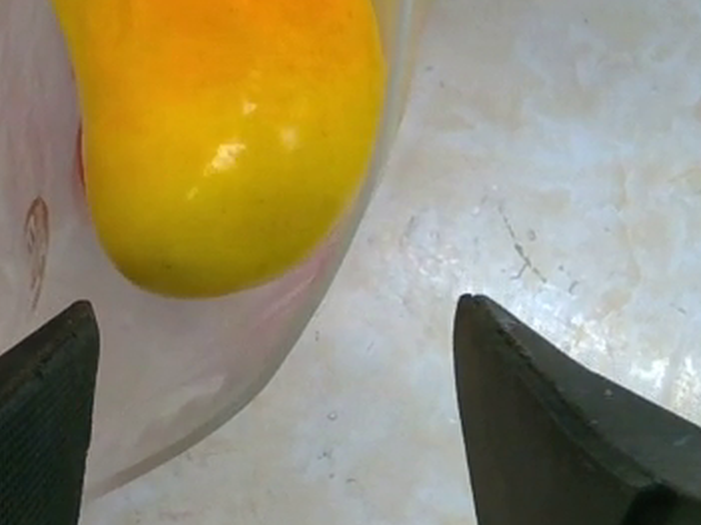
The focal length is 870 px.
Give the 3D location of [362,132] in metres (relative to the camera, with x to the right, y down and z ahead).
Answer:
(0.002, -0.021, 0.138)

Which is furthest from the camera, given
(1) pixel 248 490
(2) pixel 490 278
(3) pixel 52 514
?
(2) pixel 490 278

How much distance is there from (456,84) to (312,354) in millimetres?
123

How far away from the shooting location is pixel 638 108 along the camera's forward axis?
35.6 cm

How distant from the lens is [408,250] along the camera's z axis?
328 mm

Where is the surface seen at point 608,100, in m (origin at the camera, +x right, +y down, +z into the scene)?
(0.103, -0.066, 0.355)

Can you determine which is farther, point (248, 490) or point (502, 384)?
point (248, 490)

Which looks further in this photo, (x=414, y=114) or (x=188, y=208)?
(x=414, y=114)

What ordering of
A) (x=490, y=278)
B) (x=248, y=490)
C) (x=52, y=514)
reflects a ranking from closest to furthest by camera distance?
(x=52, y=514) < (x=248, y=490) < (x=490, y=278)

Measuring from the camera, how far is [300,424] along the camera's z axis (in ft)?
1.007

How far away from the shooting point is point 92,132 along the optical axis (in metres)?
0.132

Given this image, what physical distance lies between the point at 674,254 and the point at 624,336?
4.0 centimetres

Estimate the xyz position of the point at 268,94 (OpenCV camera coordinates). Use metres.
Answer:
(-0.012, -0.025, 0.128)

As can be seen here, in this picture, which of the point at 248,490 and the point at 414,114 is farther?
the point at 414,114

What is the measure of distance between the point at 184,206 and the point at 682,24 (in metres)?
0.306

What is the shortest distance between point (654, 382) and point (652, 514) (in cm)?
26.9

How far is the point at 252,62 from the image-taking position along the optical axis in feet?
0.420

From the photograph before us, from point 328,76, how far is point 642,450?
0.241 ft

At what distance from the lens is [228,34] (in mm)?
129

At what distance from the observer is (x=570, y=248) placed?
0.337 m

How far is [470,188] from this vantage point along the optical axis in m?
0.337

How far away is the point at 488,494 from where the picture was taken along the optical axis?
12.9cm
